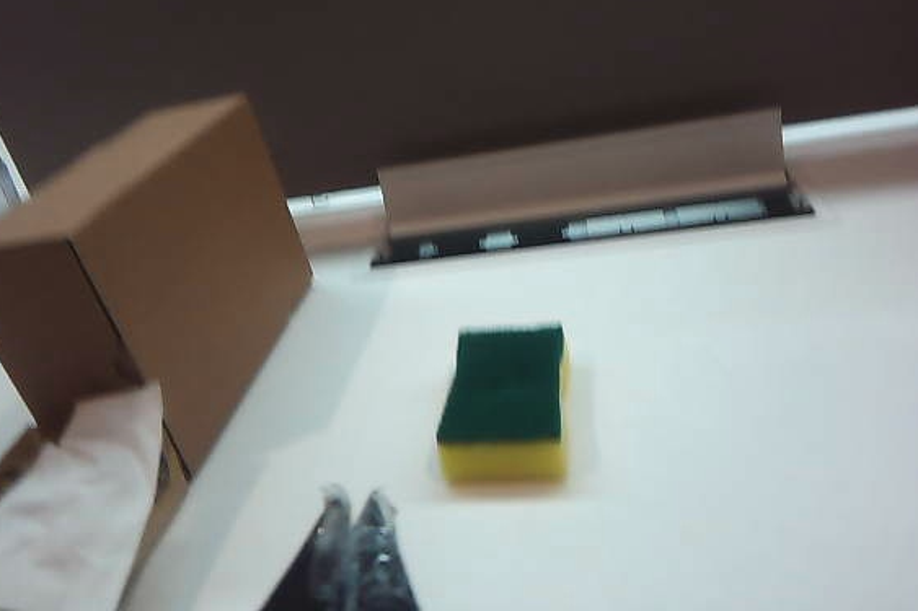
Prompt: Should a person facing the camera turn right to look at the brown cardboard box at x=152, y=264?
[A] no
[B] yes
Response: [B] yes

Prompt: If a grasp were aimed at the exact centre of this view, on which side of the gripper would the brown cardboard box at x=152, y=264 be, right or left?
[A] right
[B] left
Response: [B] left

